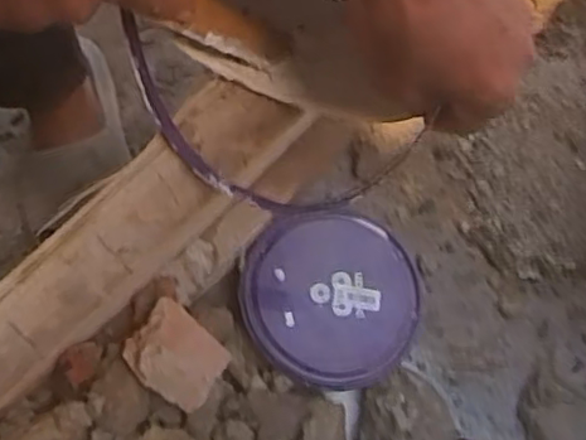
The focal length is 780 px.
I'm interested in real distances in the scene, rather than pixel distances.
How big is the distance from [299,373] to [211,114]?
0.30m

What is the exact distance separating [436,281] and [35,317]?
42.5 centimetres

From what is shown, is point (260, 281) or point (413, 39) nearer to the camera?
point (413, 39)

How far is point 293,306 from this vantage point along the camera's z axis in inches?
29.04

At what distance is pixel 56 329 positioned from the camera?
499mm

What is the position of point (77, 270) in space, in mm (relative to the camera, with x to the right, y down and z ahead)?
(-136, 32, 493)

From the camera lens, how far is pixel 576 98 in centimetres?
74.1

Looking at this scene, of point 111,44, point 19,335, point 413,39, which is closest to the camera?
point 413,39

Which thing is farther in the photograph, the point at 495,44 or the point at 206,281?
the point at 206,281

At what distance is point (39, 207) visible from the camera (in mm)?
755

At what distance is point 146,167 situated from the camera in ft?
1.66

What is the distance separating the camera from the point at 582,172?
0.74 metres

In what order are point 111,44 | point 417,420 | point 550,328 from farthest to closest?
point 111,44 > point 550,328 > point 417,420

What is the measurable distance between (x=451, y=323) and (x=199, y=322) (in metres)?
0.26

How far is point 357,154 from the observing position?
79.5 cm

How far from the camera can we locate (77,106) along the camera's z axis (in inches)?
29.90

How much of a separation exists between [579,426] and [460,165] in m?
0.27

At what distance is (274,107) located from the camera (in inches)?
20.87

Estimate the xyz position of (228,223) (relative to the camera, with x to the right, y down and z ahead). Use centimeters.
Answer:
(-6.1, 0.4, 74.4)

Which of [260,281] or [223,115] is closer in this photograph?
[223,115]

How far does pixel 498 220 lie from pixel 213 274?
11.26 inches

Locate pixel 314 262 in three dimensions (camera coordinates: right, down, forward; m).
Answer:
(0.021, 0.041, 0.753)
